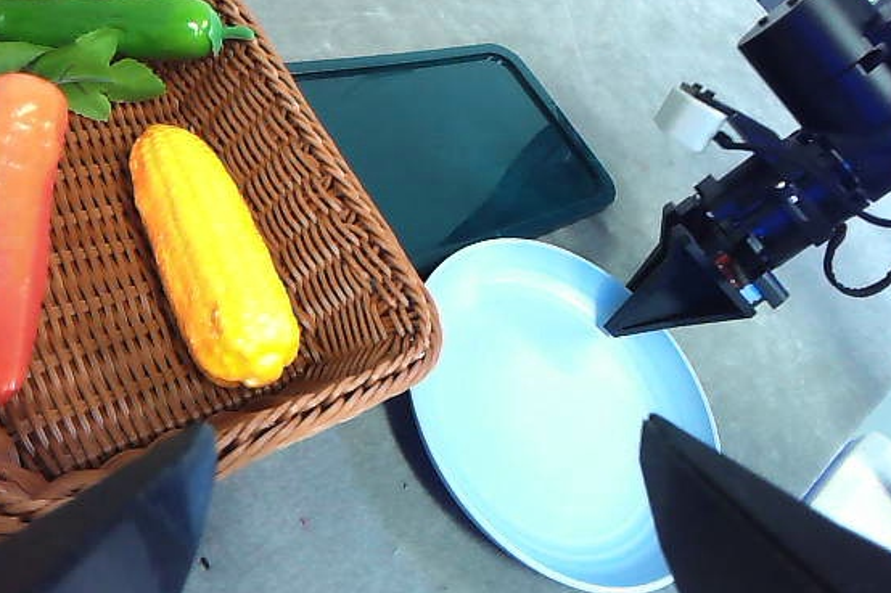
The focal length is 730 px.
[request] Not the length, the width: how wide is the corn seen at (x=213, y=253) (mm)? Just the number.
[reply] 45
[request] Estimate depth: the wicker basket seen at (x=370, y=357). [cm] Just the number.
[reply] 31.9
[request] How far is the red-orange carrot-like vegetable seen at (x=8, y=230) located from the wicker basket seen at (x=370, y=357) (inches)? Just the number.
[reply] 5.9
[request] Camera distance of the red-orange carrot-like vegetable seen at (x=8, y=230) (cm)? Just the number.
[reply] 28.3
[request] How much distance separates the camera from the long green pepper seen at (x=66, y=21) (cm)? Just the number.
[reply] 34.4
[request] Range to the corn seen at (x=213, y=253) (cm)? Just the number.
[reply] 30.4
